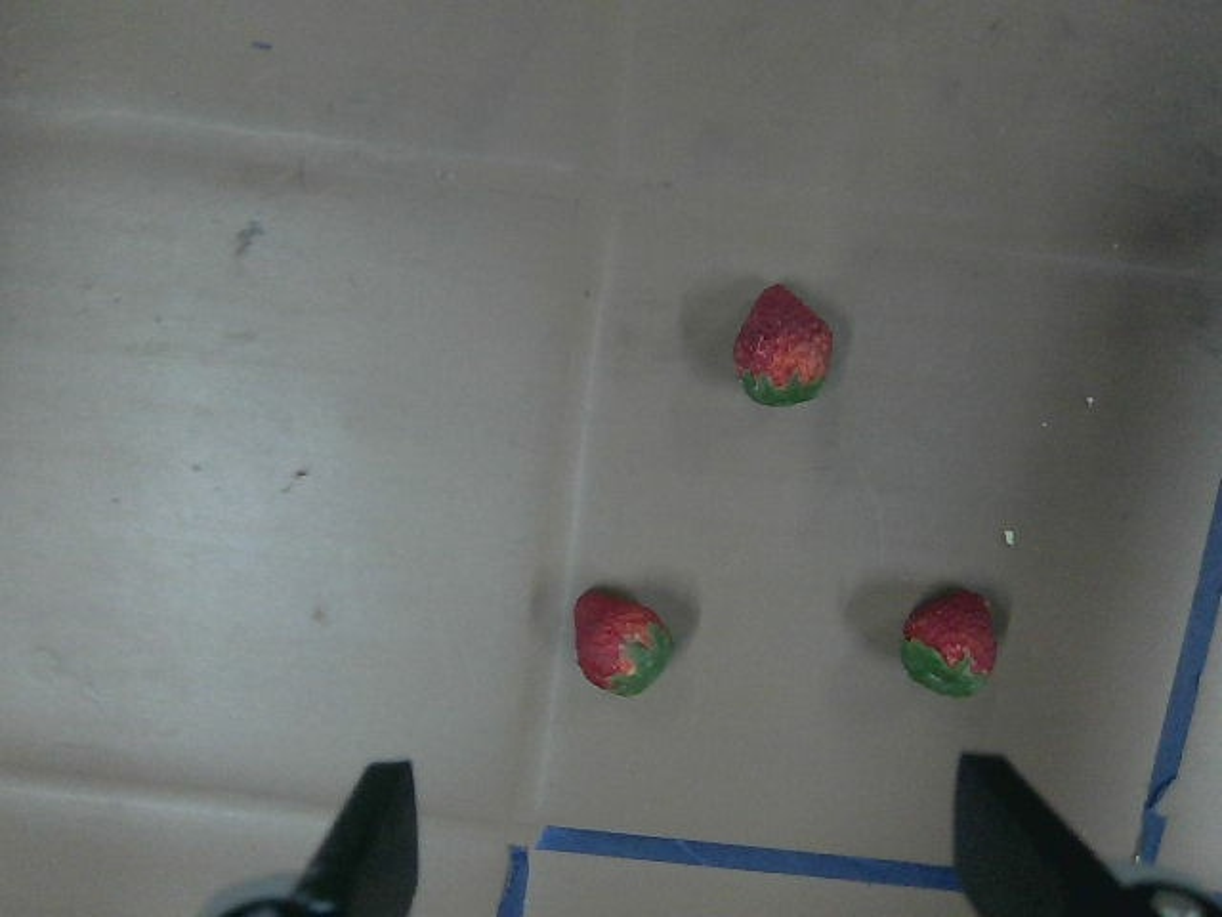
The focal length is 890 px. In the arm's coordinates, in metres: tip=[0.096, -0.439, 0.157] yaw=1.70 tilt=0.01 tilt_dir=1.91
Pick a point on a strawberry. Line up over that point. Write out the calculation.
Strawberry: pixel (783, 348)
Spot straight below the gripper: (646, 577)
Offset right in the image ≈ 0.044 m
Offset up in the image ≈ 0.080 m
Image right, in the arm's axes = (cos(yaw), sin(yaw)) = (cos(1.70), sin(1.70)) = (-0.129, 0.992)
Image up, in the arm's axes = (-sin(yaw), cos(yaw)) = (-0.992, -0.129)
Move = offset right × image right + offset up × image up = 0.044 × (-0.129, 0.992) + 0.080 × (-0.992, -0.129) = (-0.085, 0.033) m
New position = tip + move = (0.096, -0.439) + (-0.085, 0.033) = (0.011, -0.406) m
Distance to move = √((-0.085)² + 0.033²) = 0.091 m
Lined up before moving (within 0.02 m)? 0.091 ≥ 0.02, so no
